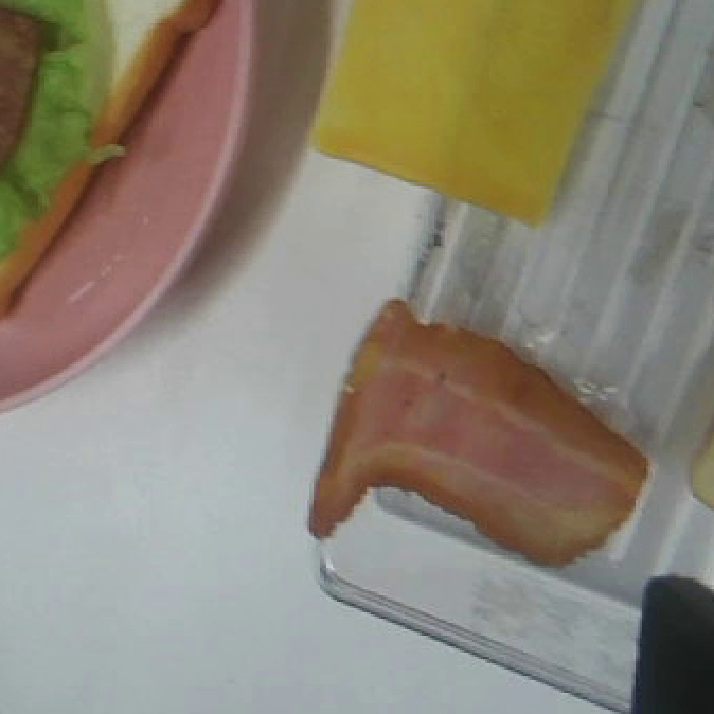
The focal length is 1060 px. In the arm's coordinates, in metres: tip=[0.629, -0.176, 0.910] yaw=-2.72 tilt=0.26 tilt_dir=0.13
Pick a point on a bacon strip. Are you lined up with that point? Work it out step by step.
Bacon strip: at (448, 420)
Spot straight below the gripper: (408, 395)
Gap right in the picture ≈ 0.006 m
Gap up in the picture ≈ -0.015 m
Picture right, in the arm's axes = (cos(yaw), sin(yaw)) = (cos(-2.72), sin(-2.72)) = (-0.912, -0.409)
Picture up, in the arm's axes = (-sin(yaw), cos(yaw)) = (0.409, -0.912)
Move = gap right × picture right + gap up × picture up = 0.006 × (-0.912, -0.409) + (-0.015) × (0.409, -0.912) = (-0.012, 0.011) m
Target = tip + move = (0.629, -0.176) + (-0.012, 0.011) = (0.617, -0.165) m
Distance to move = √((-0.012)² + 0.011²) = 0.016 m
Lined up (within 0.02 m)? 0.016 < 0.02, so yes
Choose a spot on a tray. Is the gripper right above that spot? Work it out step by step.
Tray: at (632, 295)
Spot straight below the gripper: (408, 395)
Gap right in the picture ≈ 0.048 m
Gap up in the picture ≈ 0.014 m
Picture right, in the arm's axes = (cos(yaw), sin(yaw)) = (cos(-2.72), sin(-2.72)) = (-0.912, -0.409)
Picture up, in the arm's axes = (-sin(yaw), cos(yaw)) = (0.409, -0.912)
Move = gap right × picture right + gap up × picture up = 0.048 × (-0.912, -0.409) + 0.014 × (0.409, -0.912) = (-0.038, -0.032) m
Target = tip + move = (0.629, -0.176) + (-0.038, -0.032) = (0.591, -0.208) m
Distance to move = √((-0.038)² + (-0.032)²) = 0.050 m
Lined up (within 0.02 m)? 0.050 ≥ 0.02, so no
